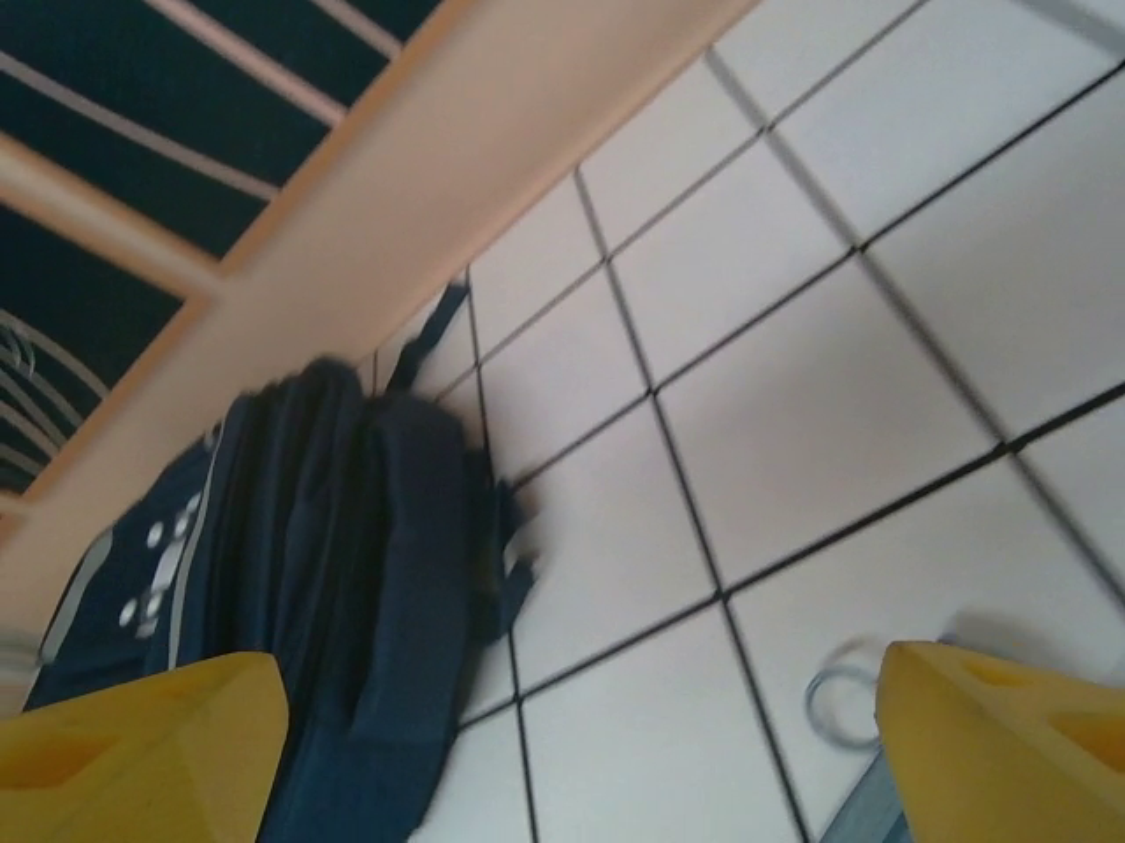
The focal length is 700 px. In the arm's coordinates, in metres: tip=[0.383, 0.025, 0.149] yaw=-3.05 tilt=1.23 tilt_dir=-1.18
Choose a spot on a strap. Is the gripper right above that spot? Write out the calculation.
Strap: pixel (412, 355)
Where the gripper would land: (931, 807)
Error right in the image ≈ -0.236 m
Error up in the image ≈ 0.294 m
Image right, in the arm's axes = (cos(yaw), sin(yaw)) = (cos(-3.05), sin(-3.05)) = (-0.996, -0.091)
Image up, in the arm's axes = (-sin(yaw), cos(yaw)) = (0.091, -0.996)
Move = error right * image right + error up * image up = -0.236 * (-0.996, -0.091) + 0.294 * (0.091, -0.996) = (0.262, -0.271) m
New position = tip + move = (0.383, 0.025) + (0.262, -0.271) = (0.645, -0.246) m
Distance to move = sqrt(0.262^2 + (-0.271)^2) = 0.377 m
Lined up (within 0.02 m)? 0.377 >= 0.02, so no
